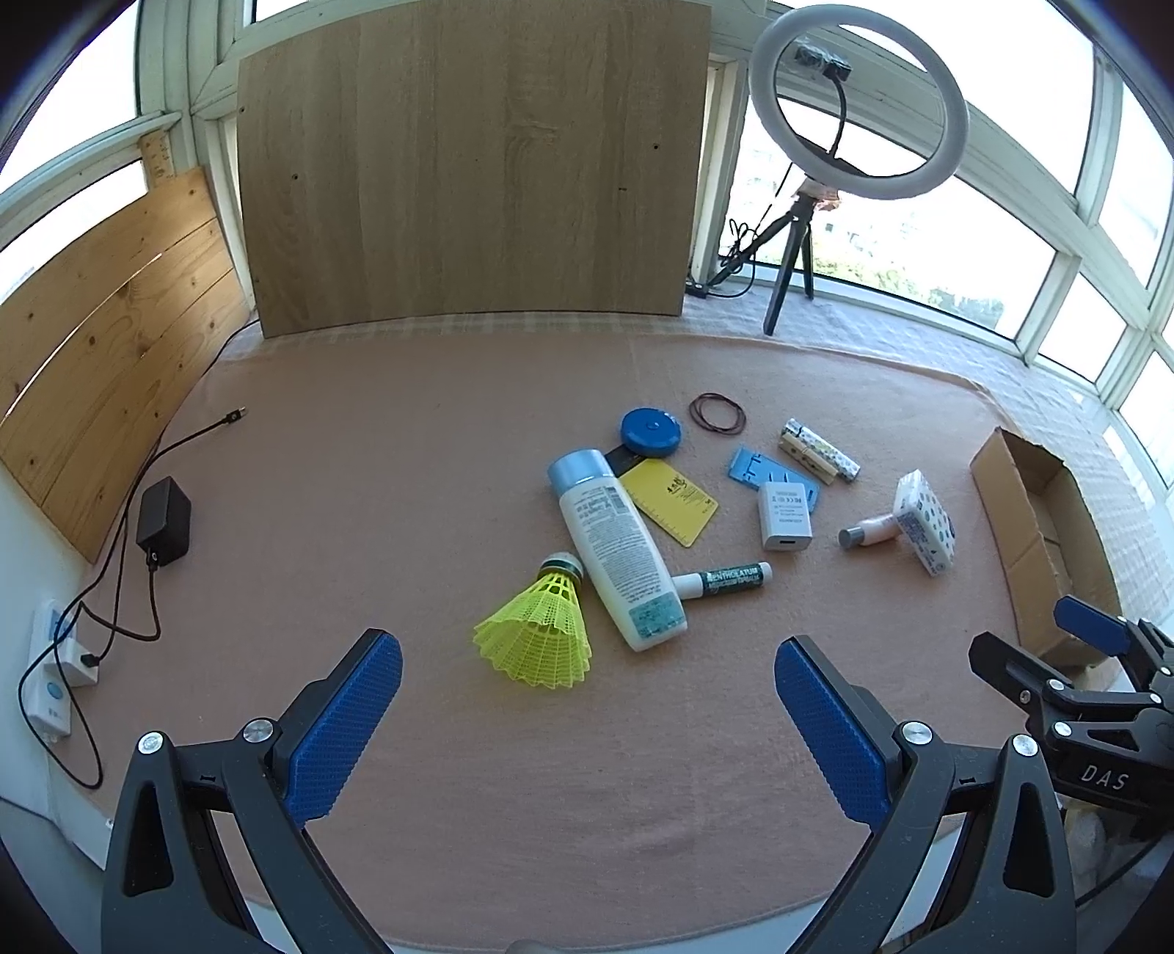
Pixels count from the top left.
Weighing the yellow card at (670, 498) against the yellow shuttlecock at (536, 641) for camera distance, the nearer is the yellow shuttlecock.
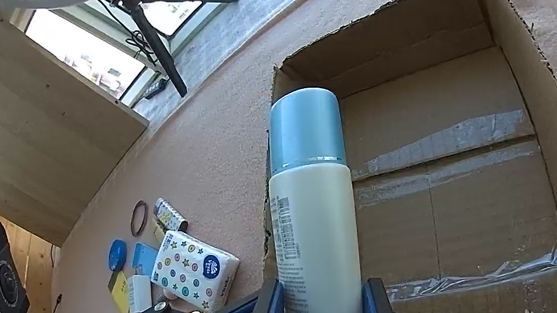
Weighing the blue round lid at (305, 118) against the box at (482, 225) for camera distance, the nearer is the blue round lid.
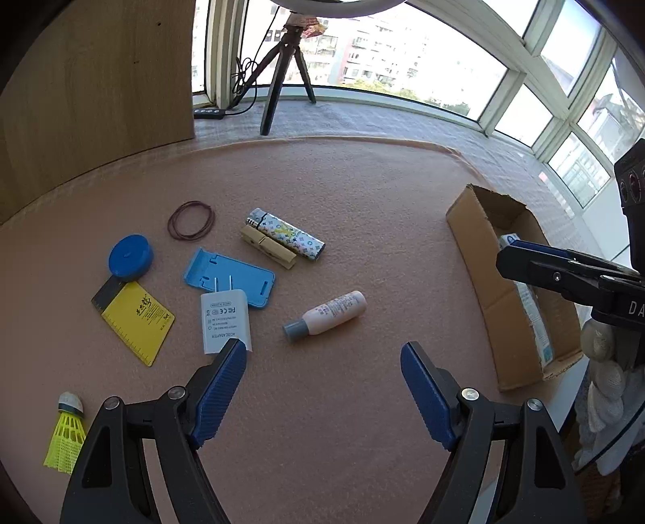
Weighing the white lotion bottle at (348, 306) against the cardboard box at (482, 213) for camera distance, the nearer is the white lotion bottle.
